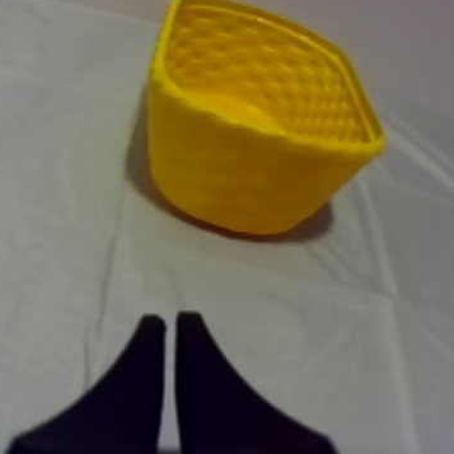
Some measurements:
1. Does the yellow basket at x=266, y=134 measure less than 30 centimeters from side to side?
Yes.
